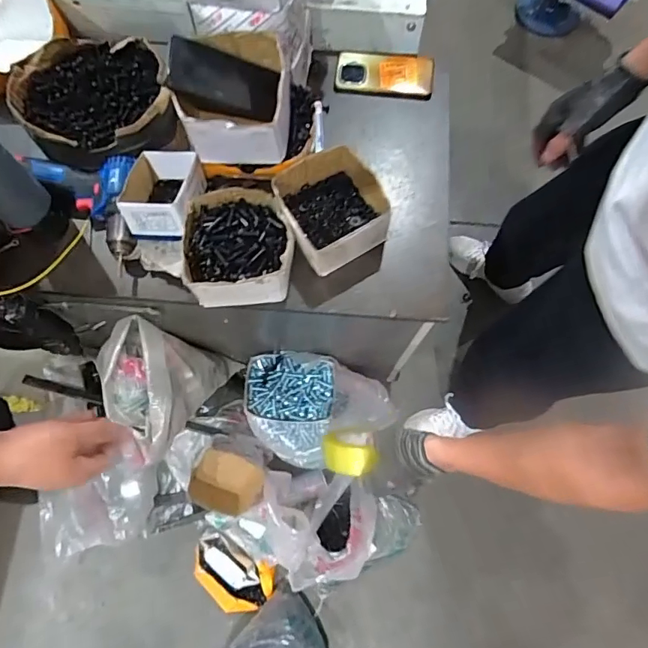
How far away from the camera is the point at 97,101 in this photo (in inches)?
28.19

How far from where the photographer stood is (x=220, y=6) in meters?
0.617

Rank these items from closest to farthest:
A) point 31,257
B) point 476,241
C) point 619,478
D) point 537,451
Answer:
point 619,478 → point 537,451 → point 31,257 → point 476,241

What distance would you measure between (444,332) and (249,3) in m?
0.965

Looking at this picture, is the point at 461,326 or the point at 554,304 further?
the point at 461,326

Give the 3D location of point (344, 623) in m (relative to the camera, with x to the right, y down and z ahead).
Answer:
(0.051, 0.741, 1.154)

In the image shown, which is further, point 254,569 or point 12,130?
point 254,569

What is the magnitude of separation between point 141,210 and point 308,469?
29.04 inches

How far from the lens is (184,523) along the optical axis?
3.836 ft

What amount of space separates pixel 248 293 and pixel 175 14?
21.50 inches

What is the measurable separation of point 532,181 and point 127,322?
1604 millimetres

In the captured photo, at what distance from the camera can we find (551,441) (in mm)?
443

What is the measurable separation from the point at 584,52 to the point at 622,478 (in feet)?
5.843

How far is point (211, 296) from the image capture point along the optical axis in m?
0.636

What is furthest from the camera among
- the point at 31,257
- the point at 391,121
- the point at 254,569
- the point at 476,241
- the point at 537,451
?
the point at 476,241

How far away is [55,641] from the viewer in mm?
1100

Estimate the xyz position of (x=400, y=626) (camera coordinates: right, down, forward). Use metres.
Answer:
(0.190, 0.755, 1.164)

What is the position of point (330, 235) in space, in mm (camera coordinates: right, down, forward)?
(9, -131, 689)

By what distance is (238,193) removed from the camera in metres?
0.661

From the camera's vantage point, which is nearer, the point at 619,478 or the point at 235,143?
the point at 619,478

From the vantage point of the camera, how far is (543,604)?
120.9 cm

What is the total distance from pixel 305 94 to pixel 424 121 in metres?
0.205

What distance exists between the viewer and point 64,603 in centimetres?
111.9
